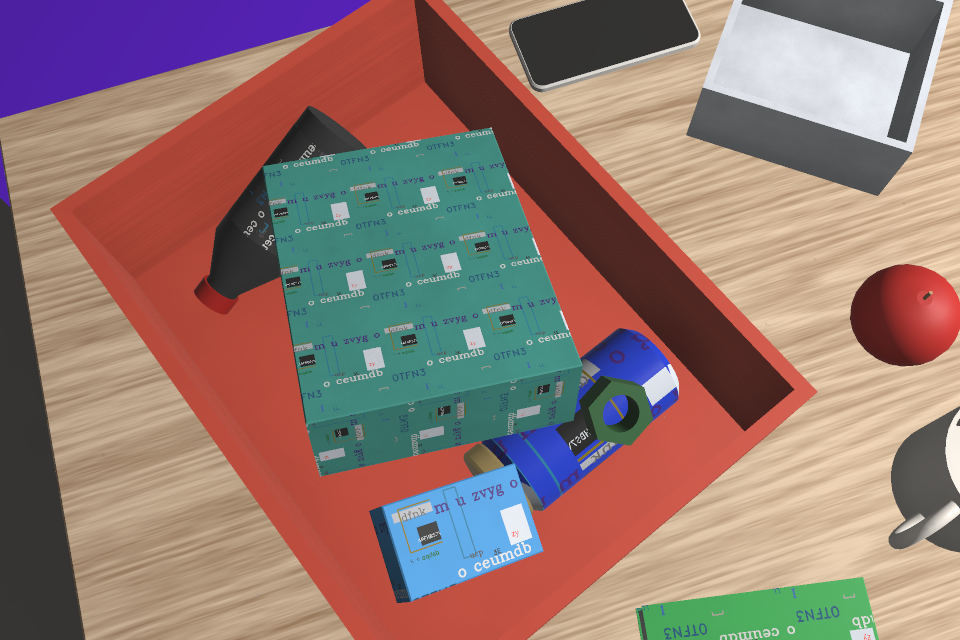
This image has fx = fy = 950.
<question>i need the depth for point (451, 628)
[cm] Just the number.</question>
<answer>63.8</answer>
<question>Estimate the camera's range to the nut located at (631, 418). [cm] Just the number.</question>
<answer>61.3</answer>
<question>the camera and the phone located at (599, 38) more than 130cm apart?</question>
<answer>no</answer>
